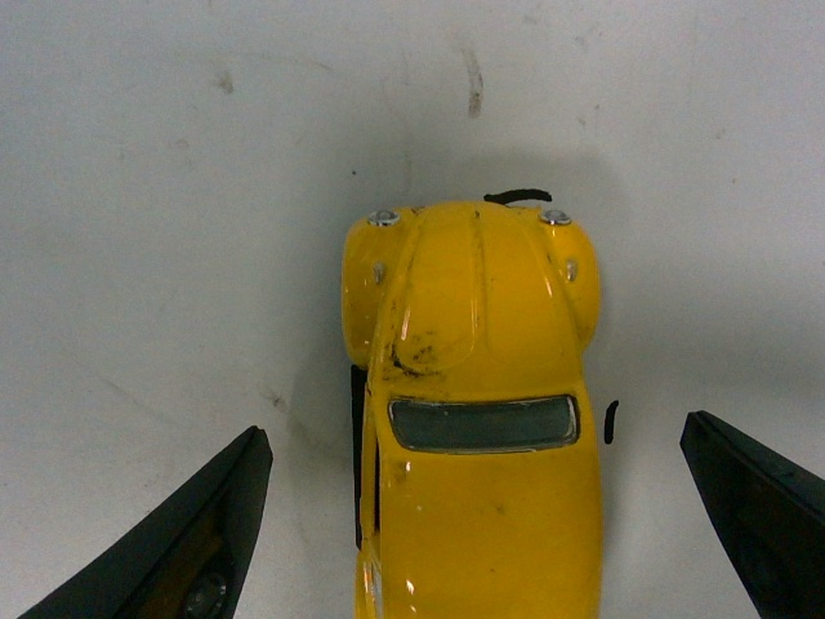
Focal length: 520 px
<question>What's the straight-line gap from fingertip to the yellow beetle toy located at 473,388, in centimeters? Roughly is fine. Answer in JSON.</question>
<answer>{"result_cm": 2}</answer>
